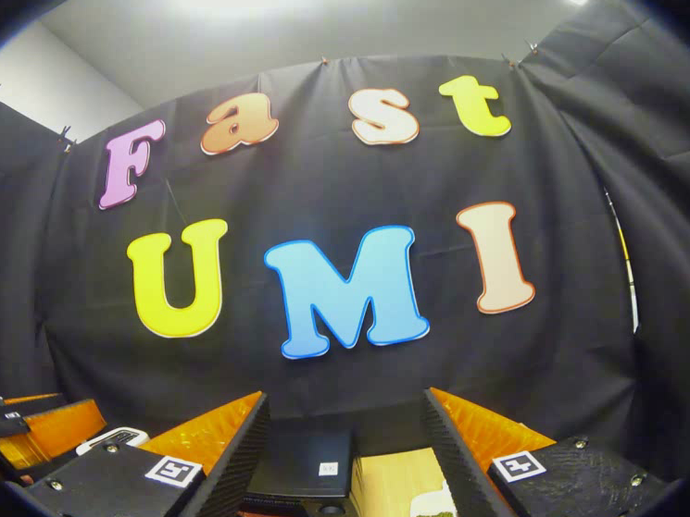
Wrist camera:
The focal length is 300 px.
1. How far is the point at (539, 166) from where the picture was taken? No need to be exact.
Maybe 67 cm.
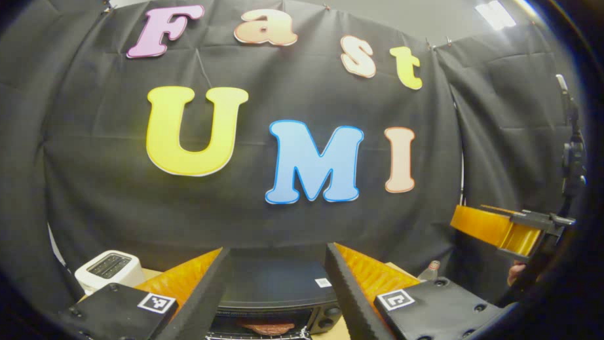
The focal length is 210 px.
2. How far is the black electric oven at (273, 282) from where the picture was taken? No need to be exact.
Maybe 44 cm.
